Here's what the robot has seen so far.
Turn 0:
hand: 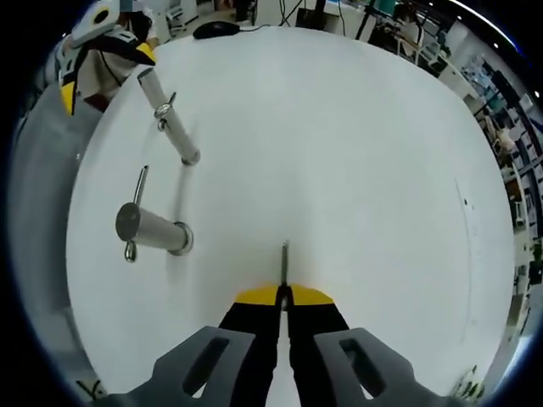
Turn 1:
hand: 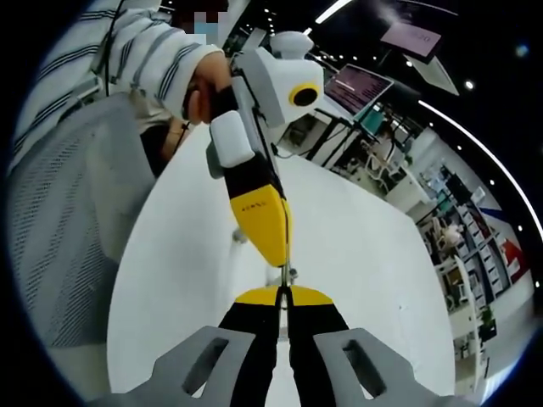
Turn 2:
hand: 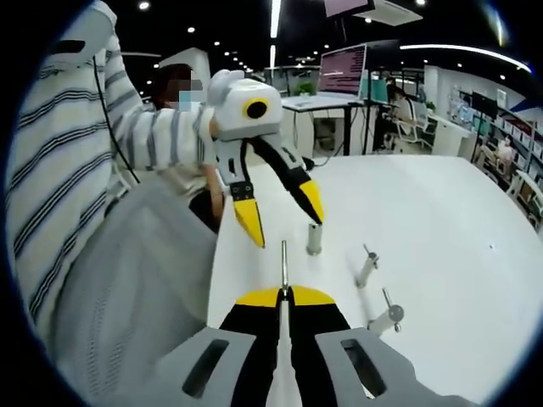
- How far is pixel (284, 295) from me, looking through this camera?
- around 11.2 cm
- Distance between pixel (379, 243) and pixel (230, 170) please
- around 25.6 cm
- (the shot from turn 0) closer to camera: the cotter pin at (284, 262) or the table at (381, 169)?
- the cotter pin
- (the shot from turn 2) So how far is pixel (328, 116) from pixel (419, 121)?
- around 220.7 cm
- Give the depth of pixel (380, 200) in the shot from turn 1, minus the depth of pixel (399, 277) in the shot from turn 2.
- 51.5 cm
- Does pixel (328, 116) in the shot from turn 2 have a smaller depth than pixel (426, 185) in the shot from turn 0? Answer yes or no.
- no
